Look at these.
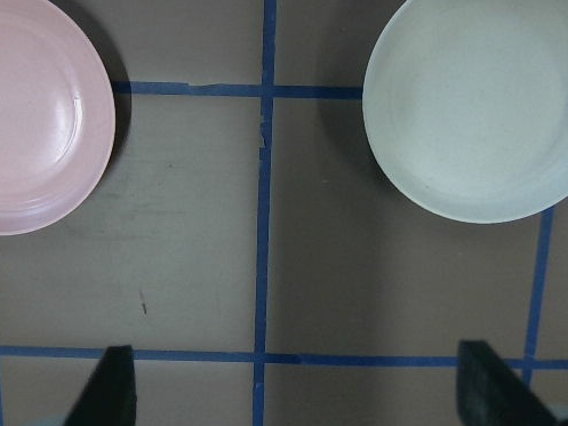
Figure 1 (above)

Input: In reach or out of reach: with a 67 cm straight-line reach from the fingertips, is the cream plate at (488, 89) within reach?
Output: yes
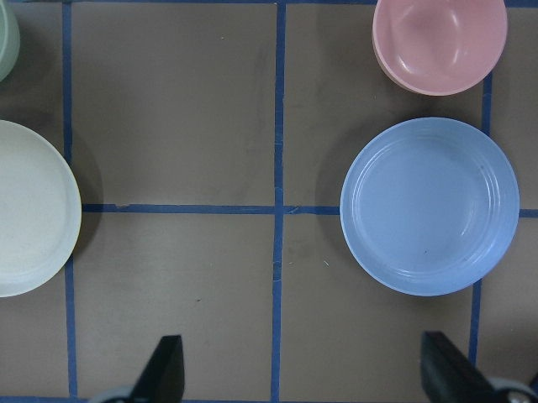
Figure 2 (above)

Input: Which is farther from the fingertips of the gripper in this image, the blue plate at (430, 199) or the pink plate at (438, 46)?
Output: the pink plate
